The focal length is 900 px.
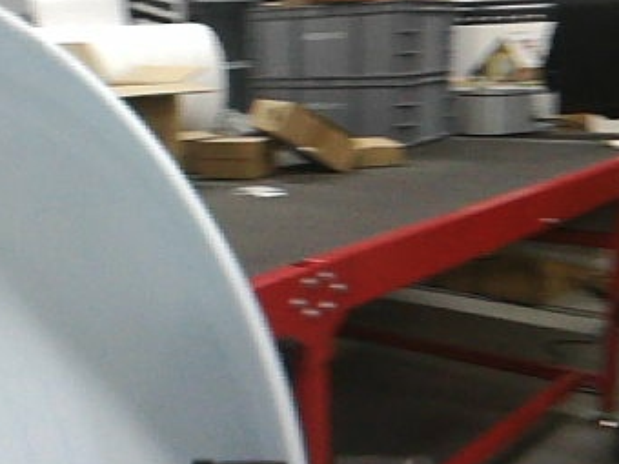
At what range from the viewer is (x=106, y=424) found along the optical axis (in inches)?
5.92

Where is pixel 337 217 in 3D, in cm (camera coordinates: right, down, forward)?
(5.5, -2.8, 175.8)

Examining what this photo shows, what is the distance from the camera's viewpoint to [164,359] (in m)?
0.14

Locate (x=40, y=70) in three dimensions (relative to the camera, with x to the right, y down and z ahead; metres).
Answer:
(-0.042, -0.025, 0.143)

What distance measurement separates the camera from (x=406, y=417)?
258.1cm

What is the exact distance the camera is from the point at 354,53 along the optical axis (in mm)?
2664

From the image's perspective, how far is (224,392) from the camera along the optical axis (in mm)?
136

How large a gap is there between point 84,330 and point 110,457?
2.2 cm

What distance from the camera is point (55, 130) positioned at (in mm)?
146

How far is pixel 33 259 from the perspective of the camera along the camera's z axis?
0.16m

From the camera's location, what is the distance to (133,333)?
14.7 cm

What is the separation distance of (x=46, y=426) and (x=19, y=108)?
5.5cm

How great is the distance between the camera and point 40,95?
0.475 feet

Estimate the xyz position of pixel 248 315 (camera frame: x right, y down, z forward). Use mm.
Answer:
(-9, 12, 127)
